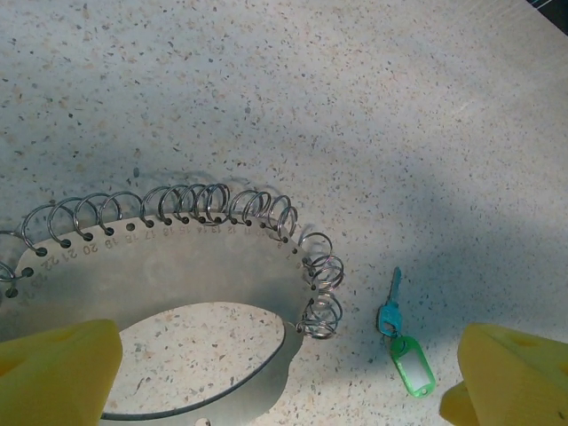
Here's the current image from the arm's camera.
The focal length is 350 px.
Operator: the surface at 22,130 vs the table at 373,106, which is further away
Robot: The table at 373,106 lies farther out.
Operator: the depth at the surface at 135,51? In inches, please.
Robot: I'd say 7.8 inches.
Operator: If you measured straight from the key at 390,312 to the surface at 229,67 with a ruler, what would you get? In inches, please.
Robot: Roughly 8.2 inches.
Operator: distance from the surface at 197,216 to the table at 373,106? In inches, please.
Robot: It comes to 7.4 inches.
